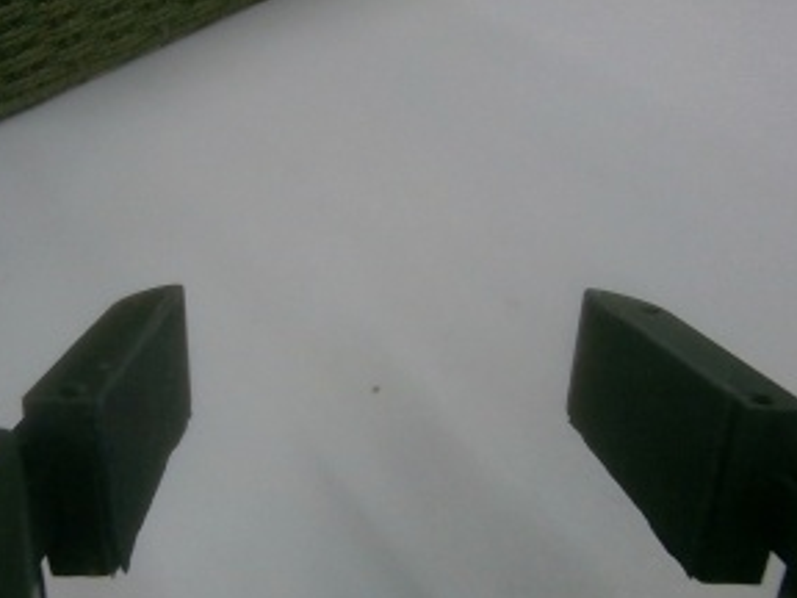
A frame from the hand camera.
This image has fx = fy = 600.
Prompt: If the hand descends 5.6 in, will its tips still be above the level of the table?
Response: nope

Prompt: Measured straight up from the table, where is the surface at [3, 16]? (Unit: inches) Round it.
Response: approx. 2 in

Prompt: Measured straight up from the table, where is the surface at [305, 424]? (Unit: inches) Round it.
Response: approx. 0 in

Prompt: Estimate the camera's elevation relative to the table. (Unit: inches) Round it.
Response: approx. 7 in

